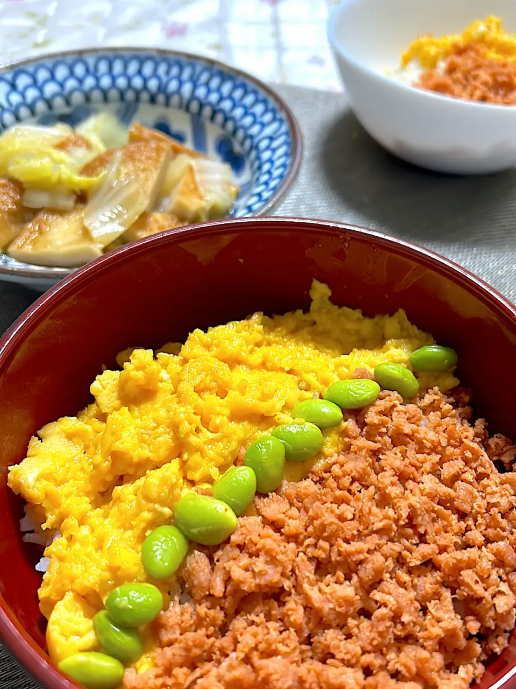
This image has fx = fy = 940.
the edamame bean at 204,519 width, estimated: 1 cm.
viewer distance to the edamame bean at 204,519: 22 cm.
